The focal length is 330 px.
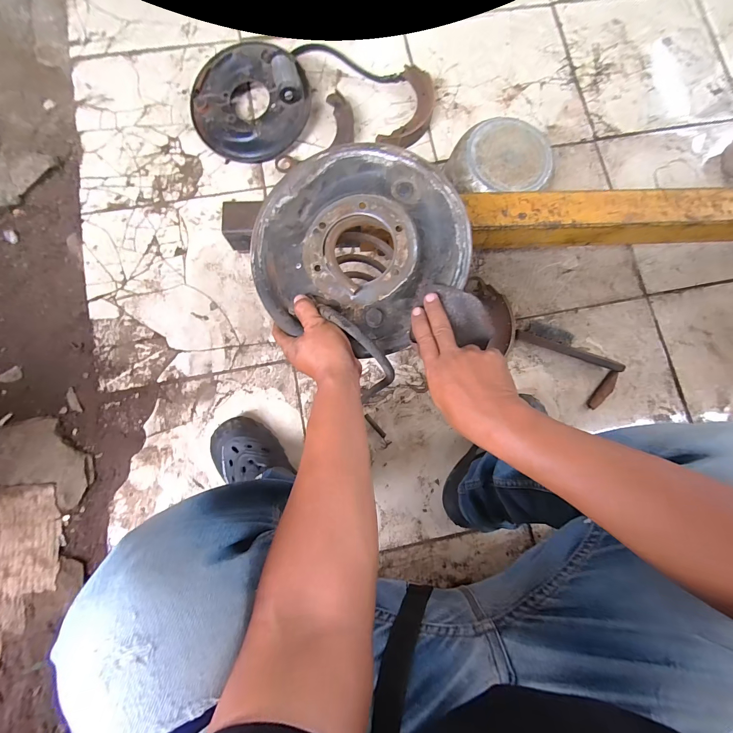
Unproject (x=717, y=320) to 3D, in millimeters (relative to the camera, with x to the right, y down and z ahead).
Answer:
(780, -101, 734)

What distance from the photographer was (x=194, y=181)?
2.428ft

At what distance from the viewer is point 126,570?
212 mm

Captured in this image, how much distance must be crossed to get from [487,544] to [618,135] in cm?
98.8

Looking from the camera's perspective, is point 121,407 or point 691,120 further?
point 691,120

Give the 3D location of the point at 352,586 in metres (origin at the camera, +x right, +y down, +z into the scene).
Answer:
(-0.010, 0.155, 0.232)

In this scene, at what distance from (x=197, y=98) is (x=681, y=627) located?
3.603 ft

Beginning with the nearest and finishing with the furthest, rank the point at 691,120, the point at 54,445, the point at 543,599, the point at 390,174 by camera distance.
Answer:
the point at 543,599 → the point at 390,174 → the point at 54,445 → the point at 691,120

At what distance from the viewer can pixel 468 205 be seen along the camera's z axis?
57.6 centimetres

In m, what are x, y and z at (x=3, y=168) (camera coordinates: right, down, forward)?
(-0.756, -0.412, 0.687)

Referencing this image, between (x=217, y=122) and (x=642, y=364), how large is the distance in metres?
1.076

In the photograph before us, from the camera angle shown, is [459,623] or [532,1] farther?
[532,1]

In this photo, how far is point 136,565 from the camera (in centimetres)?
21.6

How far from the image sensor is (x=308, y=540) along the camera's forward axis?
24.6 cm

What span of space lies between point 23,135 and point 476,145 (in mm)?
951

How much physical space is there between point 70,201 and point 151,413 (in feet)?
1.618

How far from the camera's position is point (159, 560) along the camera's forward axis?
8.68 inches

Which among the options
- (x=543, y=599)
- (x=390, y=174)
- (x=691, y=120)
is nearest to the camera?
(x=543, y=599)

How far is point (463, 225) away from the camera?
15.72 inches

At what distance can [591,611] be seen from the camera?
0.286 metres

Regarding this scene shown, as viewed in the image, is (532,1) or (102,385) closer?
(102,385)

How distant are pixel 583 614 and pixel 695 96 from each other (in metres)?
1.183

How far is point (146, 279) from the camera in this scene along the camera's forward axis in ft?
2.305
